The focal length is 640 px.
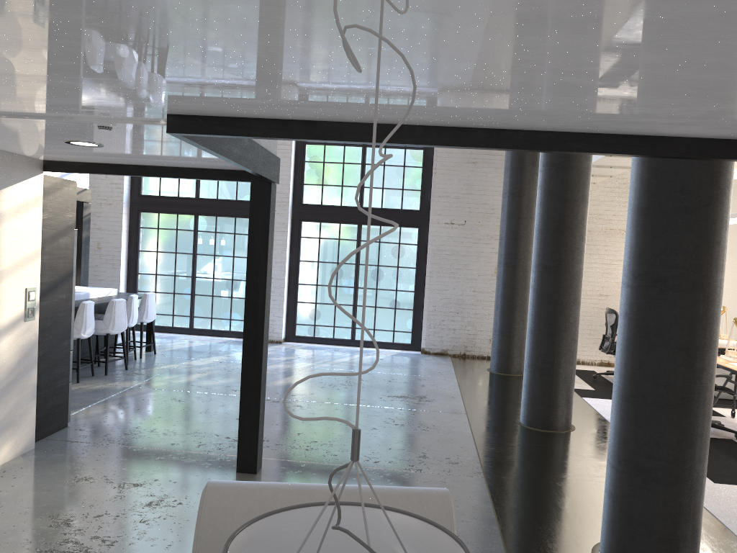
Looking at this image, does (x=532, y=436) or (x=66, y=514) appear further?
(x=532, y=436)

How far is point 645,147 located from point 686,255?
99 cm

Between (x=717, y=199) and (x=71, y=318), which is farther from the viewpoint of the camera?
(x=71, y=318)

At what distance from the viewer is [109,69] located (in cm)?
214

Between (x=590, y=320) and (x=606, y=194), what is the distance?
7.01 feet

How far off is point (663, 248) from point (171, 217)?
9862mm

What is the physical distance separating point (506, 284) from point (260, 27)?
835 centimetres

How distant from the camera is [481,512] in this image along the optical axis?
14.3 feet

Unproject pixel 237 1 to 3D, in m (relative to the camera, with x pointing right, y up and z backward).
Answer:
(-0.30, 0.65, -1.46)

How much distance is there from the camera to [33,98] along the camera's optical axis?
267cm

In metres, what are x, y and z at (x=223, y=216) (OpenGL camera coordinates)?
(-2.64, 1.27, -11.61)

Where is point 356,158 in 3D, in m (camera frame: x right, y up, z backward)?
(-0.21, 2.29, -11.41)

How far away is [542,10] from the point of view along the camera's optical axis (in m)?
1.41

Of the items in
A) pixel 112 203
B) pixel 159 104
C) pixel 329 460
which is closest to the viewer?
pixel 159 104

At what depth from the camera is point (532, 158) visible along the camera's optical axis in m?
9.48

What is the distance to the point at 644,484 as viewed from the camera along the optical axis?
138 inches

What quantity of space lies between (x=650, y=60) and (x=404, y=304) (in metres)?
9.81

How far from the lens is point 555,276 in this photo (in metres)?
6.49

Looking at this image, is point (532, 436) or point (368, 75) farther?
point (532, 436)

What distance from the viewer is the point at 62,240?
17.9ft

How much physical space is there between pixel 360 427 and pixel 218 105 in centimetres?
428

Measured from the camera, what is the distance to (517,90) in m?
2.09

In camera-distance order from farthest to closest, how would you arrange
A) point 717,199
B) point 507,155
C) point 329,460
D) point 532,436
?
1. point 507,155
2. point 532,436
3. point 329,460
4. point 717,199
